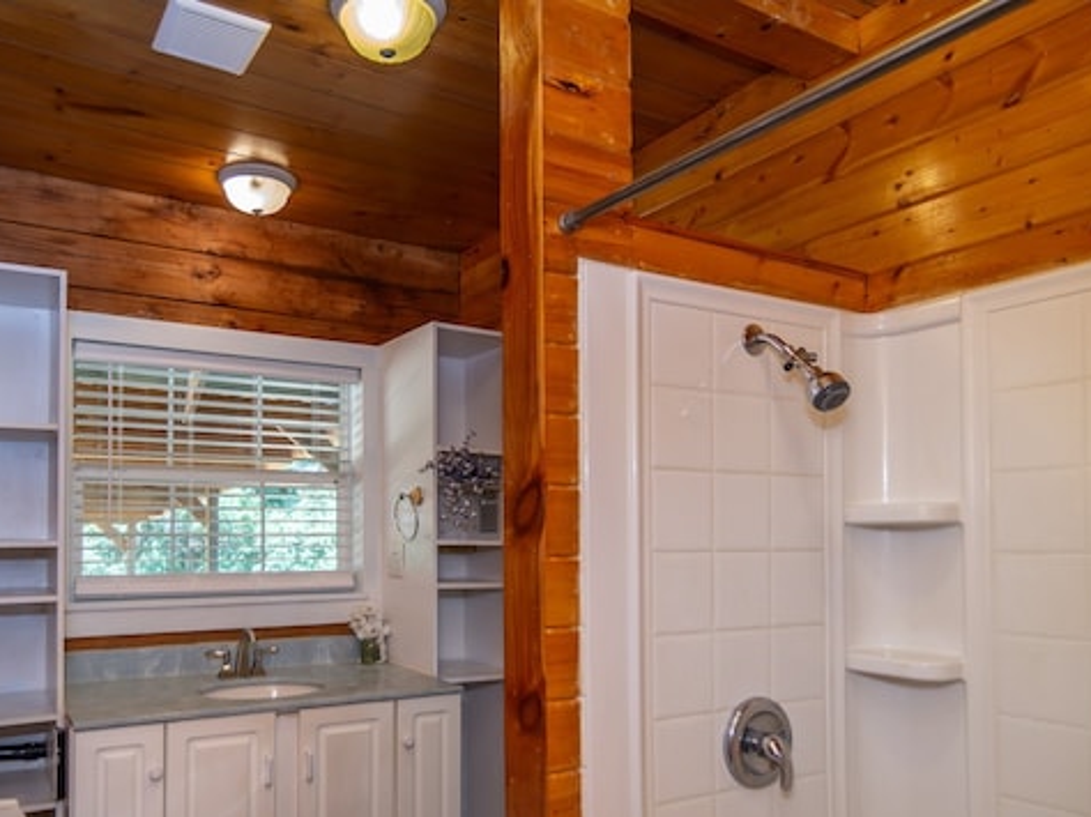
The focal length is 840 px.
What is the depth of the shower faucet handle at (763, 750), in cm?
163.8
